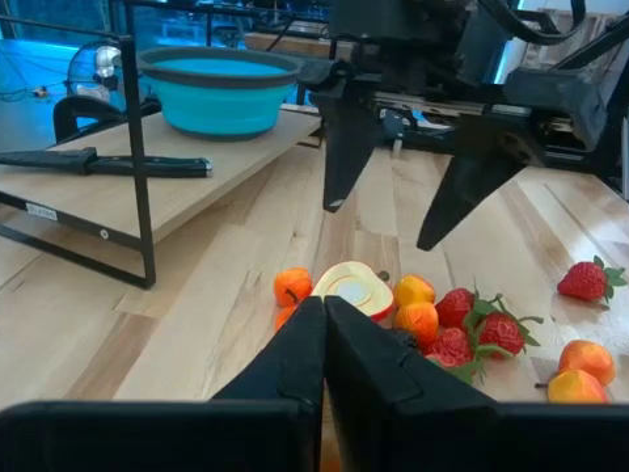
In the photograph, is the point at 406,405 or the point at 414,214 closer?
the point at 406,405

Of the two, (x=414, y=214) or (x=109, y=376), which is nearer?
(x=109, y=376)

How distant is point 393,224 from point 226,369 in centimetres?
26.3

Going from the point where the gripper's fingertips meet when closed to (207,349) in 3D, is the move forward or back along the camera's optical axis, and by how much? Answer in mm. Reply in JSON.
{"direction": "forward", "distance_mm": 176}

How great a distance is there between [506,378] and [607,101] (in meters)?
0.554

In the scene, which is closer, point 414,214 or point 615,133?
point 414,214

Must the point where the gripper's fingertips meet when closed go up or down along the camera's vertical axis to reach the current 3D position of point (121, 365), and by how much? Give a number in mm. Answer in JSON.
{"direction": "down", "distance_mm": 63}

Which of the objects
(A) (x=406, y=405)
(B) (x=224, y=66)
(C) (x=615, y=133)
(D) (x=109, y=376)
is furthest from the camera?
(C) (x=615, y=133)

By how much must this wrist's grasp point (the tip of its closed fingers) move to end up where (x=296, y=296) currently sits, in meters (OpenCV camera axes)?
(-0.017, 0.025, 0.208)

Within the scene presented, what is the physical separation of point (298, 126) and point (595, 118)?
0.416 m

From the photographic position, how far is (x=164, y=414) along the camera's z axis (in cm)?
3.3

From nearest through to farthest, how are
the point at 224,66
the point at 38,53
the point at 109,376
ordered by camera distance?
1. the point at 109,376
2. the point at 224,66
3. the point at 38,53

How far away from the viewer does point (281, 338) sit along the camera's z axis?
78 mm

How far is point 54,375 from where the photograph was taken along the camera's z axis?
0.252 metres

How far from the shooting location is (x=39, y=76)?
133.48 inches

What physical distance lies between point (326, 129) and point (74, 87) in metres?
3.552

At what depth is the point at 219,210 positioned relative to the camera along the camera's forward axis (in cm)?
45.4

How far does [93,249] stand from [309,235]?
20.2cm

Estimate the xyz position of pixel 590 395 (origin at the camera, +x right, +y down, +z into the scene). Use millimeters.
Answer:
(162, 94, 256)

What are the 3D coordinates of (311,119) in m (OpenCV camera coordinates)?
(-0.006, -0.169, 0.624)

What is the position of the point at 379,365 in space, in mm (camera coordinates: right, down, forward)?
(10, 21, 69)

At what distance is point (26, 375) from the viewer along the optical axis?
24.8 cm

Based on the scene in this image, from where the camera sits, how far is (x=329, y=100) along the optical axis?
0.283 meters

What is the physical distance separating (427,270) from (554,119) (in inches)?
8.42

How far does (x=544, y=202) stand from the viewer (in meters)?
0.572

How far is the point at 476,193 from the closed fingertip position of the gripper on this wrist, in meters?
0.166

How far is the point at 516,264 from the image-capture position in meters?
0.428
